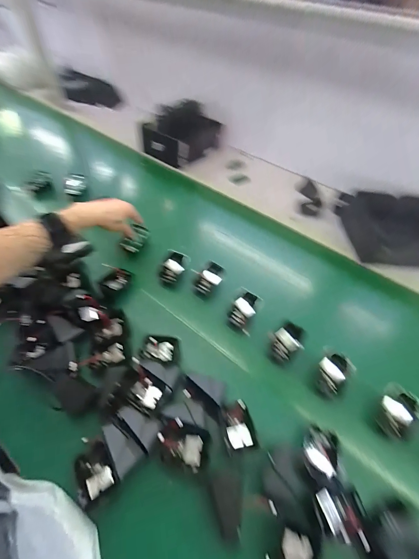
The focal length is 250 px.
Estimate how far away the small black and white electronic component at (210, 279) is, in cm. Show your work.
Edges: (220, 265), (197, 294)
Actual size ≈ 7.8 cm
Size in pixels = √((220 − 197)² + (294 − 265)²) = 37 px
Depth = focal length × actual size / size in pixels = 250 × 7.8 / 37 = 52.7 cm
